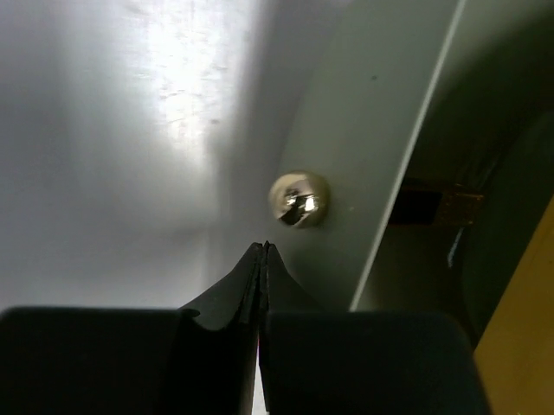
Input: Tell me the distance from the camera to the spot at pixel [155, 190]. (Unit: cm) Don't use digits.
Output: Sixteen centimetres
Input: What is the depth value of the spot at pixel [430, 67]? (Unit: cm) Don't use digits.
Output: Nine centimetres
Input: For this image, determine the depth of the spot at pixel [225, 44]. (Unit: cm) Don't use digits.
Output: Fifteen centimetres
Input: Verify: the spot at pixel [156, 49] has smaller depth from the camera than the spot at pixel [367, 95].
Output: No
